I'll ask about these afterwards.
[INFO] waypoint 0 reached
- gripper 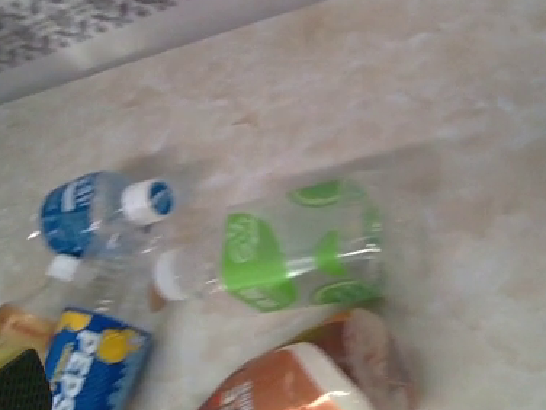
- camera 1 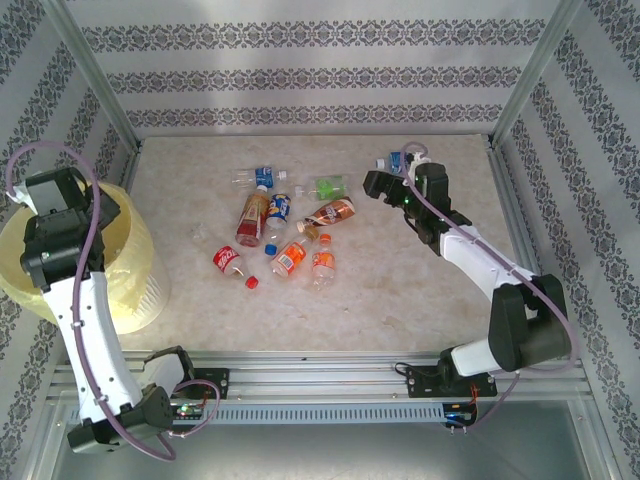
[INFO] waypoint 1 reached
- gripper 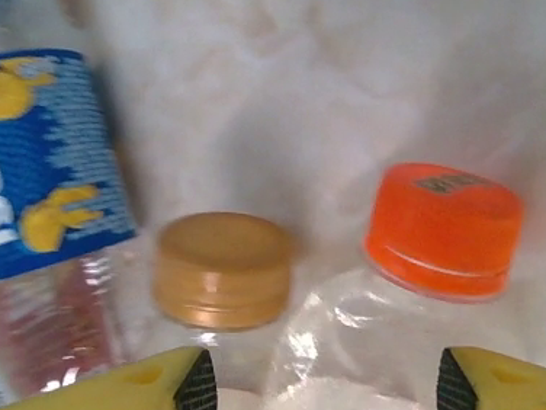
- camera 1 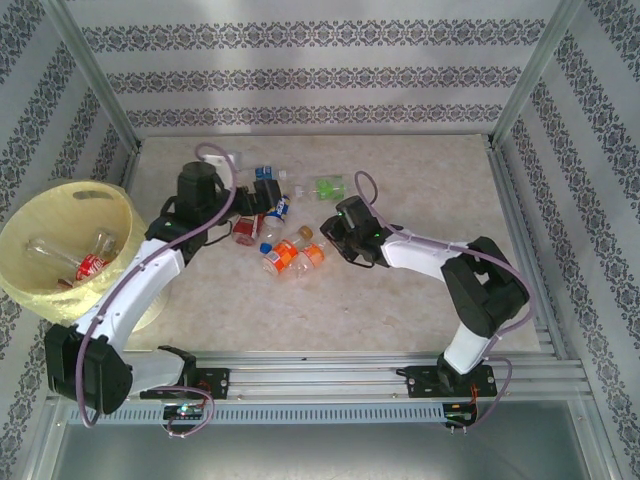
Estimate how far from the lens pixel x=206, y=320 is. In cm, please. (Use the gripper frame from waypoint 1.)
15.7
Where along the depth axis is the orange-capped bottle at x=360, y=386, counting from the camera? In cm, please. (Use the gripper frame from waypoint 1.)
15.3
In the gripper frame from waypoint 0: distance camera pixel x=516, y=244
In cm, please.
28.4
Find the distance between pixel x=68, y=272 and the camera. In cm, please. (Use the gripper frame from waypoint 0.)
41.6
